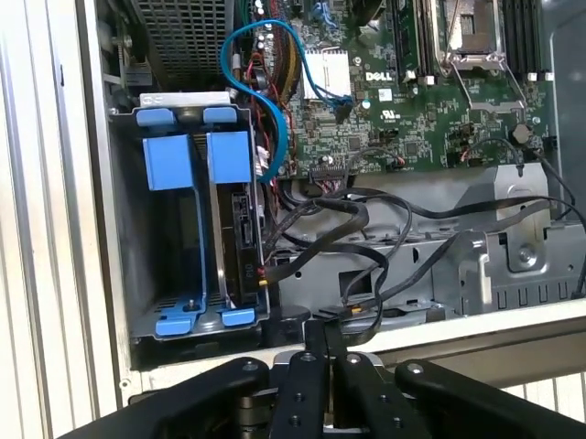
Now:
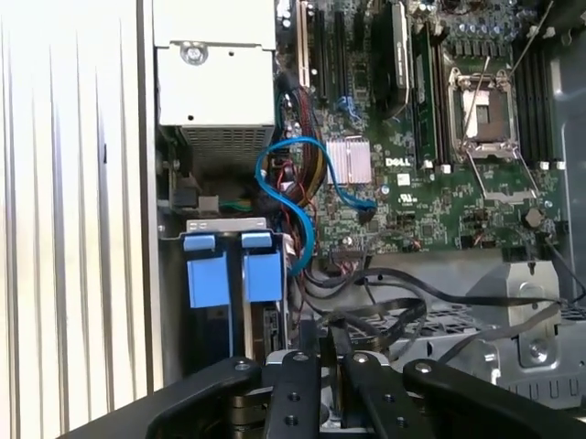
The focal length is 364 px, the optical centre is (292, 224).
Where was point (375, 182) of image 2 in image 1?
[355, 97]
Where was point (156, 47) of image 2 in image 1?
out of view
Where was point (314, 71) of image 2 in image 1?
out of view
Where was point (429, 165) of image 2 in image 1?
[412, 75]
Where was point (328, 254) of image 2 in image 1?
[308, 174]
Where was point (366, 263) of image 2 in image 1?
[349, 183]
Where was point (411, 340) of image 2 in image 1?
[396, 246]
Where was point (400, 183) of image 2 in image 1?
[382, 99]
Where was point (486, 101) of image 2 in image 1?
[471, 11]
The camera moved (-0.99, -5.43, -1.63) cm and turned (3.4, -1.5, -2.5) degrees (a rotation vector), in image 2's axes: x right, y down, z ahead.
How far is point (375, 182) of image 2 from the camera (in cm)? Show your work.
In image 1: (355, 97)
Lens distortion: small
With the camera's turn undone = (355, 97) rotated by (-3.4, 1.5, 2.5) degrees = (369, 123)
Disparity in y = 123 - 182 = -59 px
Pixels from centre = 123 - 224 = -101 px
Depth = (focal length * move down - pixels from centre * move ahead) / disparity = (364 * (-5.43) - (-101) * (-1.63)) / (-59) = (-1976.52 - 164.63) / (-59) = -2141.15 / (-59) = 36.3 cm
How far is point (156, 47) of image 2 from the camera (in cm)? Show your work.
In image 1: out of view, so can't triangulate
Estimated depth ~ 19.0 cm
